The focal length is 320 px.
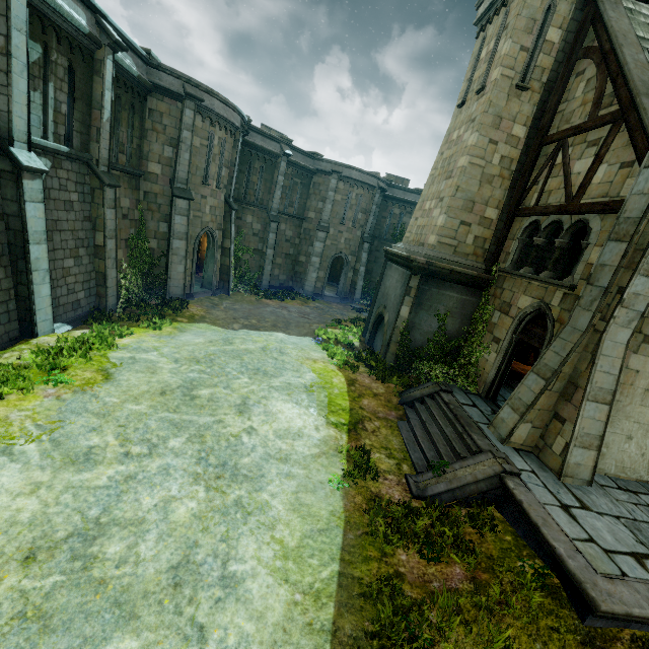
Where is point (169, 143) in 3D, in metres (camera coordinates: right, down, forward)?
(-7.30, -8.55, 15.33)

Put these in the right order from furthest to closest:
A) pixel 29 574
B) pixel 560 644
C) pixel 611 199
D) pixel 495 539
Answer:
pixel 611 199
pixel 495 539
pixel 560 644
pixel 29 574

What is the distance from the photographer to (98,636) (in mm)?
4043

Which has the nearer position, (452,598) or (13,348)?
(452,598)

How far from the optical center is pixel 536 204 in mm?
10930

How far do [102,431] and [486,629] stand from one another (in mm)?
7892

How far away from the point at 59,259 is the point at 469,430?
14032 mm

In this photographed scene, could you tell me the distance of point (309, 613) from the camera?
487 cm

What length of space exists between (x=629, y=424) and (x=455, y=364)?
5.22 metres

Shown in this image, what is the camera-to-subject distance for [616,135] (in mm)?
8484

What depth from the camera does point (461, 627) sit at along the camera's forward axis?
17.0 ft

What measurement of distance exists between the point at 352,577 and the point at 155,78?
18.8m

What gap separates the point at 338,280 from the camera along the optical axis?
35250 mm

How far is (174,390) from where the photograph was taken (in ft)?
28.6

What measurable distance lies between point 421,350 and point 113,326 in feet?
39.2

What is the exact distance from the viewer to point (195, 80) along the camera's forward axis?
1473cm

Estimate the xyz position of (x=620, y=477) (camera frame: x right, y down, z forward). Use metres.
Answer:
(7.71, 3.98, 8.47)

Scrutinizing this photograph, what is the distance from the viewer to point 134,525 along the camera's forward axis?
213 inches

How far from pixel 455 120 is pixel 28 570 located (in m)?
18.3

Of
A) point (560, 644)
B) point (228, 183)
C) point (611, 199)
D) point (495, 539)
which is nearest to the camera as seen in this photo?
point (560, 644)

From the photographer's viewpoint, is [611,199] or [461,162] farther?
[461,162]

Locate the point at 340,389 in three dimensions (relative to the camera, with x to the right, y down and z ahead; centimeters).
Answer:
(54, 224, 1112)

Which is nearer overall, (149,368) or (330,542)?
(330,542)
